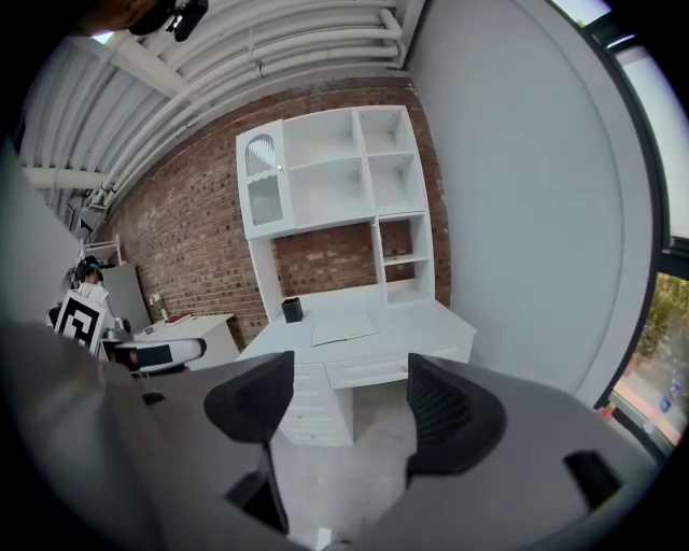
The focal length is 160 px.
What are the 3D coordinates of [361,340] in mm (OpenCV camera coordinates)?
(55, 271, 656)

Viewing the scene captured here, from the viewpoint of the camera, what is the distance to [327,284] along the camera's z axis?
3.955ft

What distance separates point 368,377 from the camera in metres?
0.579

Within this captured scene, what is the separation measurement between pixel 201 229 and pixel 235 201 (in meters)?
0.439

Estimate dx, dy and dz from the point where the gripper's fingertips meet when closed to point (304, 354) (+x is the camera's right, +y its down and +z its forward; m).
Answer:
(-0.171, 0.265, 0.504)

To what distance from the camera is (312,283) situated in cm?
120.5

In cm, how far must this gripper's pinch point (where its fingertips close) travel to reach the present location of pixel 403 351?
54.4

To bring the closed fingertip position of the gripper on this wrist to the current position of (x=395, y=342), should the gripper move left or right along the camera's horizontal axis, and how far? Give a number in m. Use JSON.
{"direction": "right", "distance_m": 0.196}

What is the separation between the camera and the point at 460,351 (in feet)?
1.839

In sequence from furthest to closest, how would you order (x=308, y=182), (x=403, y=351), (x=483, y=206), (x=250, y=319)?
(x=250, y=319), (x=308, y=182), (x=483, y=206), (x=403, y=351)

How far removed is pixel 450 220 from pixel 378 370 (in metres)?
1.104

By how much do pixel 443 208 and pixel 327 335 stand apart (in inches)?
46.12

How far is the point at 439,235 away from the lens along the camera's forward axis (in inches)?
43.68

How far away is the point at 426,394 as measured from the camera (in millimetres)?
65

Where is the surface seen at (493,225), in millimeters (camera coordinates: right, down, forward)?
(755, -263, 657)

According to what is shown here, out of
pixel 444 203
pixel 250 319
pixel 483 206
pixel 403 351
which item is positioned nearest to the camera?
pixel 403 351

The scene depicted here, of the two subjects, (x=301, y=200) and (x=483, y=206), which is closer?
(x=483, y=206)

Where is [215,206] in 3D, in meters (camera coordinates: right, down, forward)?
(-1.112, -0.591, 1.086)

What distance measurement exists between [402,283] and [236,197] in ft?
4.732

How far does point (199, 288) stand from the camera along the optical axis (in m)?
1.244

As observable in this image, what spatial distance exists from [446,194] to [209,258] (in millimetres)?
2005

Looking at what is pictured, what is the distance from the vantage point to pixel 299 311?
0.920 meters

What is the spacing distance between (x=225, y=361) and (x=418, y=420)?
1575mm

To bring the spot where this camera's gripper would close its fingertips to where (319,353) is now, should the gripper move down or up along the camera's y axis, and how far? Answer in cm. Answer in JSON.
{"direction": "down", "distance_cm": 25.6}

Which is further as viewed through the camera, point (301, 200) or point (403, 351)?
point (301, 200)

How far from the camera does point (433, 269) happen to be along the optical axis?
0.857m

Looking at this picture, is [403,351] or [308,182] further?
[308,182]
